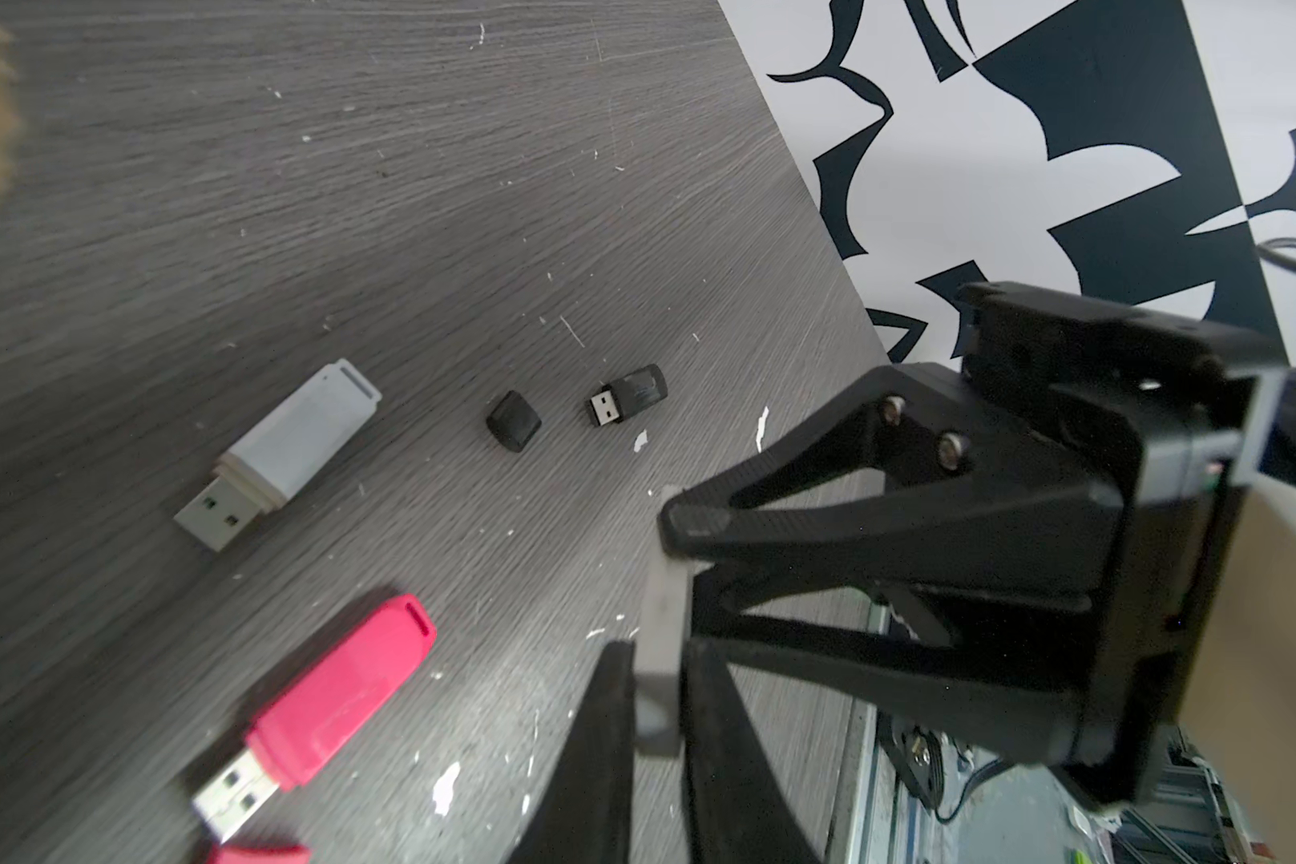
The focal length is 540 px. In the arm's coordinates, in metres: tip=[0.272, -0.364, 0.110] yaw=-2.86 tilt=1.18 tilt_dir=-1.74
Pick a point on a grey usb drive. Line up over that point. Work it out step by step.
Grey usb drive: at (670, 582)
Going straight down, the gripper lands at: (404, 683)
Error right in the picture ≈ 0.003 m
Error up in the picture ≈ 0.014 m
Picture right, in the arm's axes = (cos(yaw), sin(yaw)) = (cos(-2.86), sin(-2.86)) = (-0.961, -0.278)
Picture up, in the arm's axes = (-sin(yaw), cos(yaw)) = (0.278, -0.961)
Move = error right × picture right + error up × picture up = 0.003 × (-0.961, -0.278) + 0.014 × (0.278, -0.961) = (0.001, -0.014) m
Goal = tip + move = (0.272, -0.364) + (0.001, -0.014) = (0.273, -0.378) m
Distance to move = √(0.001² + (-0.014)²) = 0.014 m
Lined up already (within 0.02 m)? 0.014 < 0.02, so yes
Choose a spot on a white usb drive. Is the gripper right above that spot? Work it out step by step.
White usb drive: at (281, 452)
Going straight down, the gripper lands at: (404, 683)
Error right in the picture ≈ -0.048 m
Error up in the picture ≈ 0.048 m
Picture right, in the arm's axes = (cos(yaw), sin(yaw)) = (cos(-2.86), sin(-2.86)) = (-0.961, -0.278)
Picture up, in the arm's axes = (-sin(yaw), cos(yaw)) = (0.278, -0.961)
Move = error right × picture right + error up × picture up = -0.048 × (-0.961, -0.278) + 0.048 × (0.278, -0.961) = (0.059, -0.033) m
Goal = tip + move = (0.272, -0.364) + (0.059, -0.033) = (0.331, -0.397) m
Distance to move = √(0.059² + (-0.033)²) = 0.068 m
Lined up (within 0.02 m)? 0.068 ≥ 0.02, so no
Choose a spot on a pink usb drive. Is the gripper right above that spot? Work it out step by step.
Pink usb drive: at (341, 698)
Going straight down, the gripper lands at: (404, 683)
Error right in the picture ≈ -0.020 m
Error up in the picture ≈ -0.004 m
Picture right, in the arm's axes = (cos(yaw), sin(yaw)) = (cos(-2.86), sin(-2.86)) = (-0.961, -0.278)
Picture up, in the arm's axes = (-sin(yaw), cos(yaw)) = (0.278, -0.961)
Move = error right × picture right + error up × picture up = -0.020 × (-0.961, -0.278) + (-0.004) × (0.278, -0.961) = (0.018, 0.009) m
Goal = tip + move = (0.272, -0.364) + (0.018, 0.009) = (0.290, -0.355) m
Distance to move = √(0.018² + 0.009²) = 0.02012 m
Lined up (within 0.02 m)? 0.02012 ≥ 0.02, so no
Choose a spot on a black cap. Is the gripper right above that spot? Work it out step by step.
Black cap: at (513, 421)
Going straight down, the gripper lands at: (404, 683)
Error right in the picture ≈ 0.019 m
Error up in the picture ≈ 0.079 m
Picture right, in the arm's axes = (cos(yaw), sin(yaw)) = (cos(-2.86), sin(-2.86)) = (-0.961, -0.278)
Picture up, in the arm's axes = (-sin(yaw), cos(yaw)) = (0.278, -0.961)
Move = error right × picture right + error up × picture up = 0.019 × (-0.961, -0.278) + 0.079 × (0.278, -0.961) = (0.004, -0.081) m
Goal = tip + move = (0.272, -0.364) + (0.004, -0.081) = (0.276, -0.445) m
Distance to move = √(0.004² + (-0.081)²) = 0.081 m
Lined up (within 0.02 m)? 0.081 ≥ 0.02, so no
